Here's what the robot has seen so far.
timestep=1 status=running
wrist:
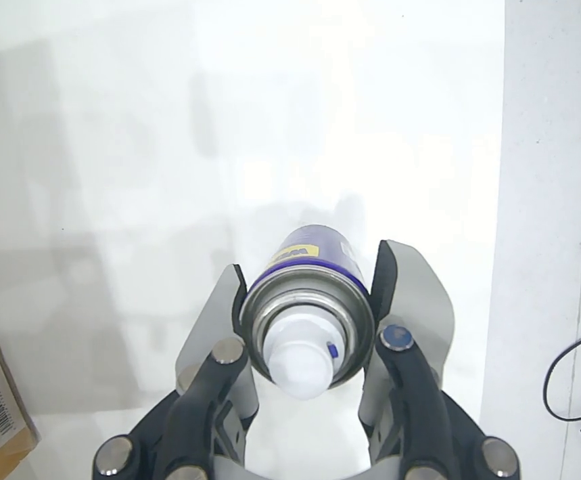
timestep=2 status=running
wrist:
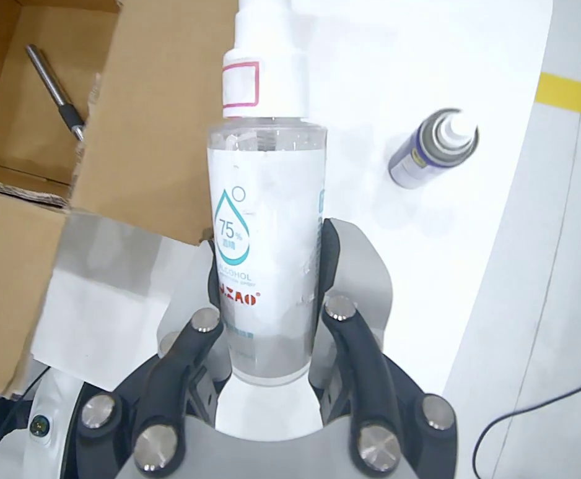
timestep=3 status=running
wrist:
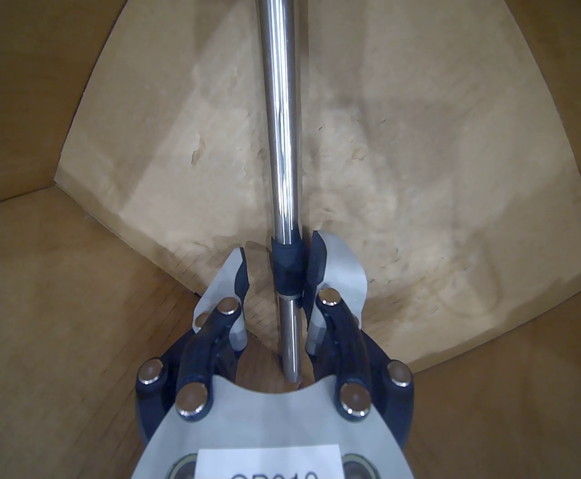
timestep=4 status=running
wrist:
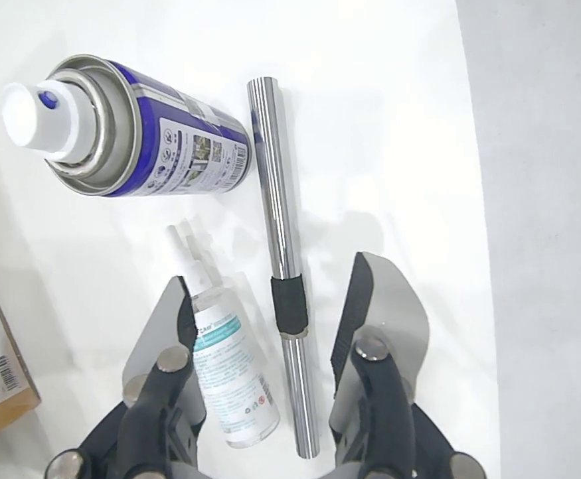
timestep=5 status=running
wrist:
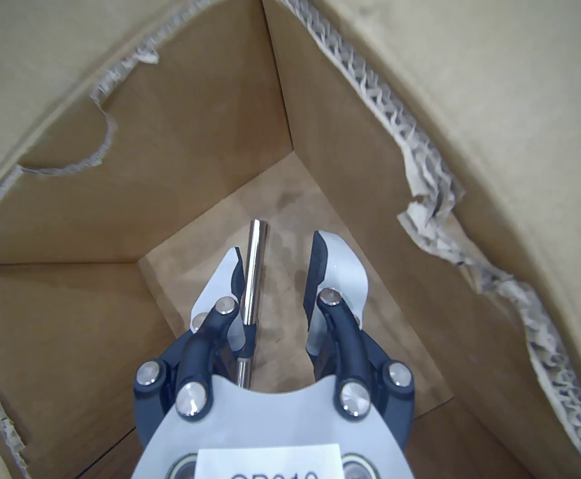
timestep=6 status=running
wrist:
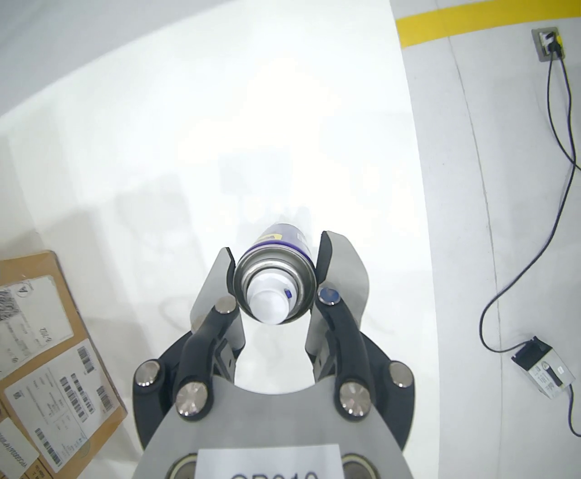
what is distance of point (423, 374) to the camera Around 224 millimeters.
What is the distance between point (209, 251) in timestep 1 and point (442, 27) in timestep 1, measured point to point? Around 175 millimeters.
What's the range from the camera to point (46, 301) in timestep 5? Around 150 millimeters.
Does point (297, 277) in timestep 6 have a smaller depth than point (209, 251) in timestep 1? Yes.
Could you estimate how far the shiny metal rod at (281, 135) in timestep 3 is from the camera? Around 87 millimeters.
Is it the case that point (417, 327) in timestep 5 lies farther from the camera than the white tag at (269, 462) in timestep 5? Yes.
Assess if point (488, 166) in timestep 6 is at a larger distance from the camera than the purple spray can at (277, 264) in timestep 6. Yes.
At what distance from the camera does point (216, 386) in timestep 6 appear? Around 62 millimeters.
